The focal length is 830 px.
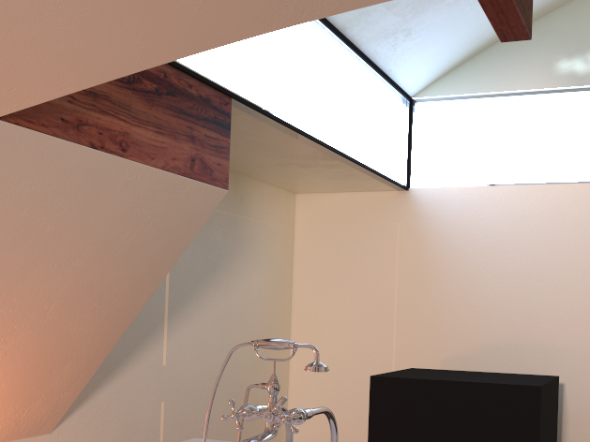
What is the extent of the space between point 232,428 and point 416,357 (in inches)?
50.5

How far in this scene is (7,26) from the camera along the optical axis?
1855 millimetres

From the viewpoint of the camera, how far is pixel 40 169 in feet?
7.74

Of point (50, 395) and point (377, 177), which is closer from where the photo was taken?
point (50, 395)

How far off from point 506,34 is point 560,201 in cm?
247

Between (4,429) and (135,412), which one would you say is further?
(135,412)

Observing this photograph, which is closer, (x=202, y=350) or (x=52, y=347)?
(x=52, y=347)

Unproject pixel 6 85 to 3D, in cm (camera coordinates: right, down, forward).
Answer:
(-68, -32, 203)

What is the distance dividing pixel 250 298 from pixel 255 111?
1.89 meters

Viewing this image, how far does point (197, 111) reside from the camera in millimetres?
3036

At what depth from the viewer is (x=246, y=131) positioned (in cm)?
387

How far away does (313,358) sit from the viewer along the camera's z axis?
18.3 feet

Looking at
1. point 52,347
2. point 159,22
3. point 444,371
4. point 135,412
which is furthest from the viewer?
point 444,371

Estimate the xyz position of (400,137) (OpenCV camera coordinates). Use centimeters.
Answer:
(68, -54, 547)

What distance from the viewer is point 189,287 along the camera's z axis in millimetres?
4473

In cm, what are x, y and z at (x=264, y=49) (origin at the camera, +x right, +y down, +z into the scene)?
(-13, -73, 365)

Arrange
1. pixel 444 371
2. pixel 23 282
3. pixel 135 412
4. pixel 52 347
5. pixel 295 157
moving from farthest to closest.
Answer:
pixel 444 371
pixel 295 157
pixel 135 412
pixel 52 347
pixel 23 282

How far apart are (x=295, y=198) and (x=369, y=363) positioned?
1.25 m

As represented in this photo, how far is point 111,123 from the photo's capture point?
2566mm

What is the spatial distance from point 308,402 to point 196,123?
3.03 meters

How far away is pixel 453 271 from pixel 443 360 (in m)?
0.58

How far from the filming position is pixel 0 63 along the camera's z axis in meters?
1.95

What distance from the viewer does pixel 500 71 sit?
17.6ft
